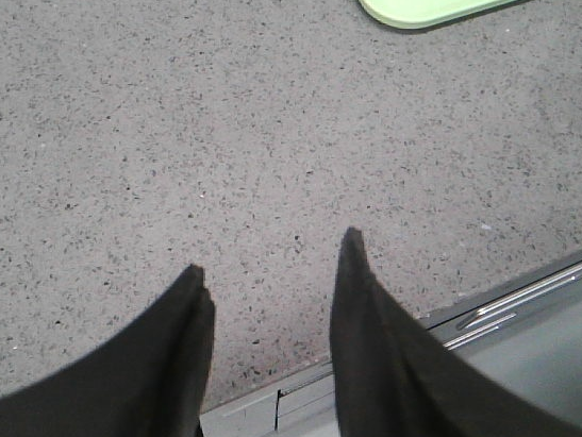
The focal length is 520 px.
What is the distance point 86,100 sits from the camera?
320 mm

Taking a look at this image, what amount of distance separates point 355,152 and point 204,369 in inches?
8.45

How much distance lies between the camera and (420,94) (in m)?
0.33

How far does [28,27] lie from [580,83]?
1.195ft

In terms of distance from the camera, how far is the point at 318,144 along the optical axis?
0.31m

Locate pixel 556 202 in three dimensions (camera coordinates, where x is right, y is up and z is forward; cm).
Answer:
(14.9, 0.9, 29.6)

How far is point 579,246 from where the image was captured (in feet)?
0.93

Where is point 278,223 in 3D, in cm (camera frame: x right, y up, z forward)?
(-0.7, -0.3, 28.8)

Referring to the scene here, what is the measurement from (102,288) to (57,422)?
21.8 centimetres

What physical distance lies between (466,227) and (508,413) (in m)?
0.23

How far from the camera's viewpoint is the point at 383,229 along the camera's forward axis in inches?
11.32

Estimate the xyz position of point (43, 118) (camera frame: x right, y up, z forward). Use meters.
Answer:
(-0.151, 0.061, 0.313)

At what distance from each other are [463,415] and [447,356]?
0.63 inches

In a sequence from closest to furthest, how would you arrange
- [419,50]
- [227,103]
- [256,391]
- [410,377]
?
[410,377] → [256,391] → [227,103] → [419,50]

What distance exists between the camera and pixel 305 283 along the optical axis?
27.4 cm

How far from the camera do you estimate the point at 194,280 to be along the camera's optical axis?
0.11 meters

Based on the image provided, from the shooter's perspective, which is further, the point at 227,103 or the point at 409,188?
the point at 227,103

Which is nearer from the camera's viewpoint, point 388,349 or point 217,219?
point 388,349

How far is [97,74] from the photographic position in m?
0.33

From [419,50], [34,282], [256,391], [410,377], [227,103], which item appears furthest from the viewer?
[419,50]

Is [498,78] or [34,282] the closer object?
[34,282]

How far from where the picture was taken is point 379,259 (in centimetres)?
28.0

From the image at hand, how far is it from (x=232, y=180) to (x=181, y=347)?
0.21 m
